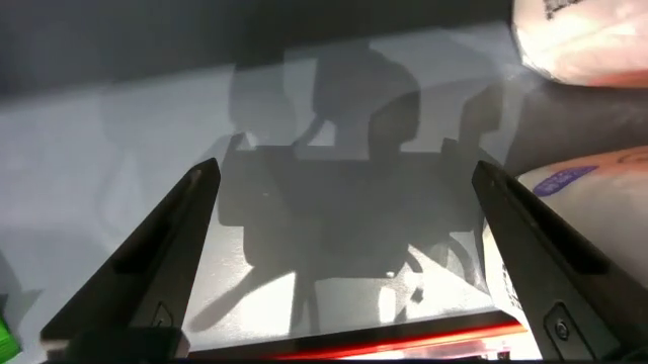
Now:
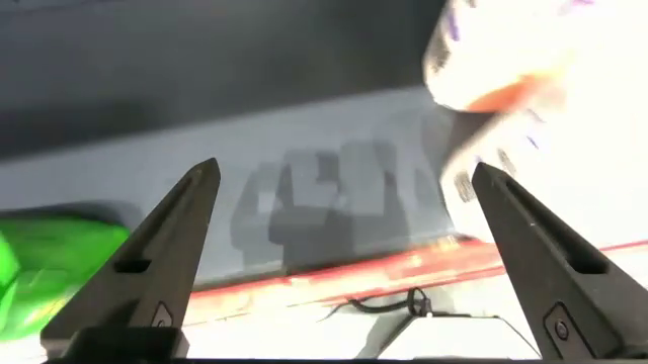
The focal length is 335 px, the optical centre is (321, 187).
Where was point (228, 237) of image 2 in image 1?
hidden
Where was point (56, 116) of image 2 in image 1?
out of view
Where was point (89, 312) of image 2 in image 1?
on the gripper
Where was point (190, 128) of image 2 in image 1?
[44, 105]
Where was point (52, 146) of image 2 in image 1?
out of view
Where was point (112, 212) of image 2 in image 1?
out of view
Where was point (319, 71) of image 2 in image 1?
out of view
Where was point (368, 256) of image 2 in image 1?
[352, 335]
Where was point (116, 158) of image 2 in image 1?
out of view
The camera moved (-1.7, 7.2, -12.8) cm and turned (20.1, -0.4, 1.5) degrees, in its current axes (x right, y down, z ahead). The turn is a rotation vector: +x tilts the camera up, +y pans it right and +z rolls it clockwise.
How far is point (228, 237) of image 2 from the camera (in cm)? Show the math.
Same point in image 1: hidden, so can't triangulate
Estimated depth ≈ 26.5 cm
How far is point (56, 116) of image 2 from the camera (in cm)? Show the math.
Same point in image 1: out of view, so can't triangulate
Estimated depth ≈ 29.3 cm
